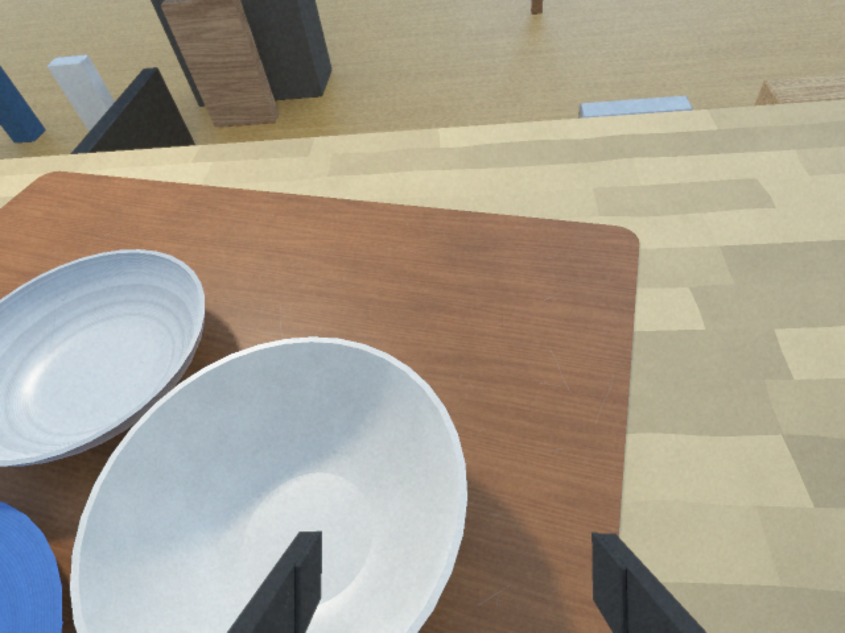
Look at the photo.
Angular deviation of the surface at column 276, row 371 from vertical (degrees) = 22°
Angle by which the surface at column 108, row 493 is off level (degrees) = 76°
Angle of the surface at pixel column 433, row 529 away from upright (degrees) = 34°
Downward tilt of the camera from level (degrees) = 49°
